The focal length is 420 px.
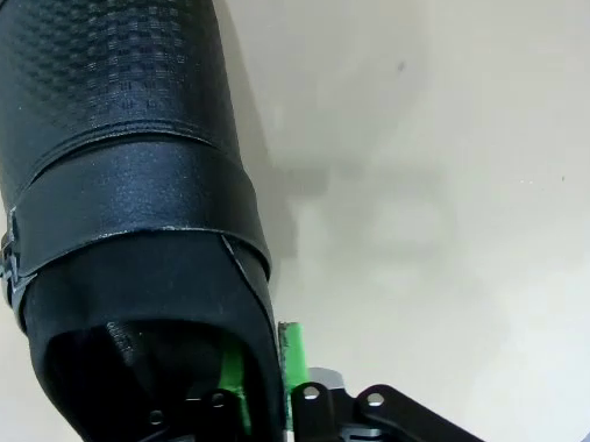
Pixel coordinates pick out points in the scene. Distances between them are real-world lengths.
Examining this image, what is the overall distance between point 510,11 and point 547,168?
7.6 cm

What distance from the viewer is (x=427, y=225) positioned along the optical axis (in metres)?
0.19

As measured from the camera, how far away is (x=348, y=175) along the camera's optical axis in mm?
179

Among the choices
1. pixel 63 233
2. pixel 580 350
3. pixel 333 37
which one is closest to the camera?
pixel 63 233

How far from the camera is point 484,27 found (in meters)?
0.16

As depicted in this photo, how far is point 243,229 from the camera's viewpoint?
0.10m

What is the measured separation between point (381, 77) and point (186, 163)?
10.5 cm

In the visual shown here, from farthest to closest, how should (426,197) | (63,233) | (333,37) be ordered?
(426,197) → (333,37) → (63,233)

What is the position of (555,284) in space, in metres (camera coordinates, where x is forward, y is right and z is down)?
(0.199, 0.142, 0.034)

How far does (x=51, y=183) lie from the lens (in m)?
0.09

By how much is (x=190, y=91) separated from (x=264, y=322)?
6.1 centimetres

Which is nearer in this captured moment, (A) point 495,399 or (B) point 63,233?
(B) point 63,233

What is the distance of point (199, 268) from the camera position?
0.09 meters

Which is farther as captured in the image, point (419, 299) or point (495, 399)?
point (495, 399)

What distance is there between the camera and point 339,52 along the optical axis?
164 mm

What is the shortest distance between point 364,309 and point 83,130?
15.1cm

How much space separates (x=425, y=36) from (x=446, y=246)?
0.310ft

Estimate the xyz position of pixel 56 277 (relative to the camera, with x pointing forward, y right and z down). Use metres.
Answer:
(0.087, -0.055, 0.013)

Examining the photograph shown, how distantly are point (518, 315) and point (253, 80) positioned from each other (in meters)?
0.18

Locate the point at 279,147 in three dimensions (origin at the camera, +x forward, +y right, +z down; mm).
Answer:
(175, -6, -31)

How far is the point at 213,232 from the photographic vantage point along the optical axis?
93 millimetres

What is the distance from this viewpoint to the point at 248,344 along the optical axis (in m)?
0.10

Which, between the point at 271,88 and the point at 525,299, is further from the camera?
the point at 525,299
